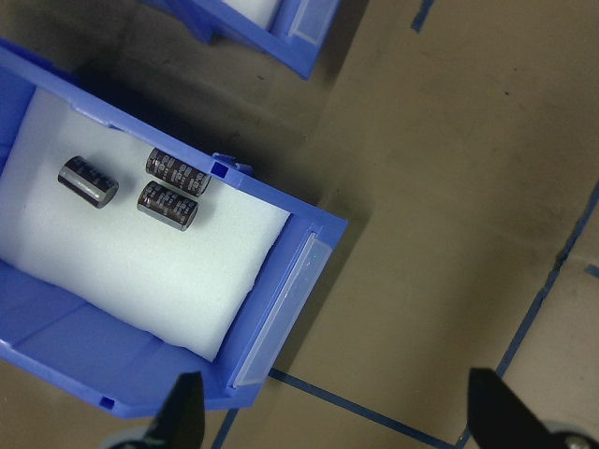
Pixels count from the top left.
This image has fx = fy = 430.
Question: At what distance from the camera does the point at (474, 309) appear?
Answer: approx. 450 millimeters

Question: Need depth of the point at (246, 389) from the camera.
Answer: approx. 381 millimeters

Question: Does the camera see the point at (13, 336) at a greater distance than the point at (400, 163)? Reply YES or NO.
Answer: NO

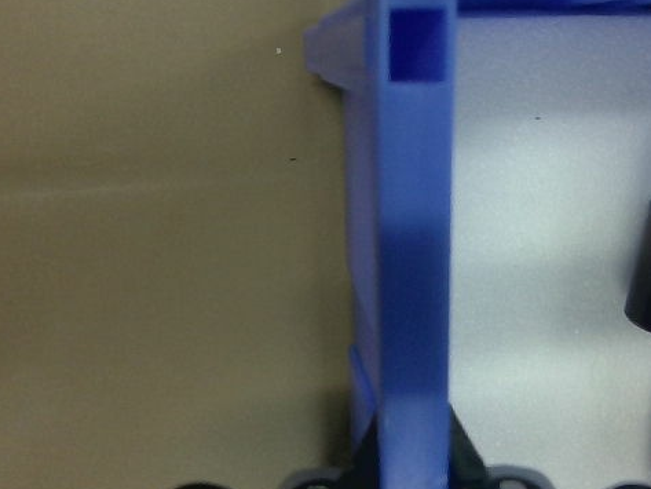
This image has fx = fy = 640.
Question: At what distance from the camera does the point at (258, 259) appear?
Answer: approx. 250 millimeters

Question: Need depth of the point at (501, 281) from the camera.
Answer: approx. 231 millimeters

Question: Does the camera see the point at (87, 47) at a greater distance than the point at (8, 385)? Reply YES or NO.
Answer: NO

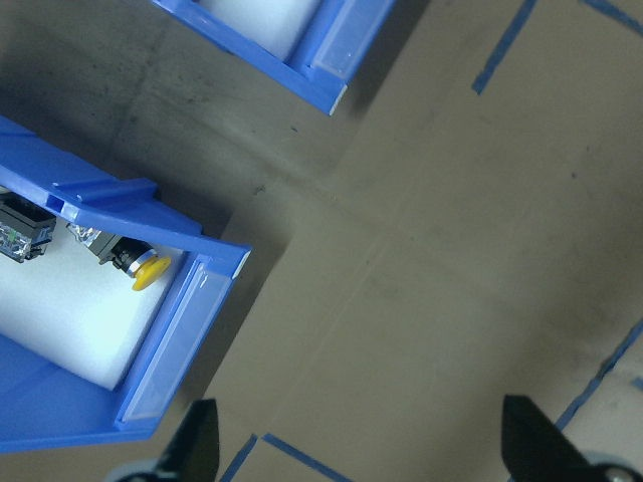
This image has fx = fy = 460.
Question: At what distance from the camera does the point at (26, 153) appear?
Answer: approx. 348 millimeters

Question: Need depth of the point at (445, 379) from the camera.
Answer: approx. 440 millimeters

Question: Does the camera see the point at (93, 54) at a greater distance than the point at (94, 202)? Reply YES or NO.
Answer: YES

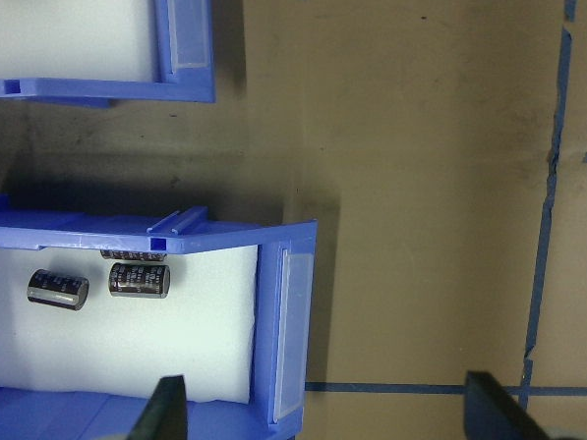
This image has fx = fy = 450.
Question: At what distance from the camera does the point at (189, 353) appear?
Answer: approx. 425 millimeters

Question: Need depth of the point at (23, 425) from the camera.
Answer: approx. 386 millimeters

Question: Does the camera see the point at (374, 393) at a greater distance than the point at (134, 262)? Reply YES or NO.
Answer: YES

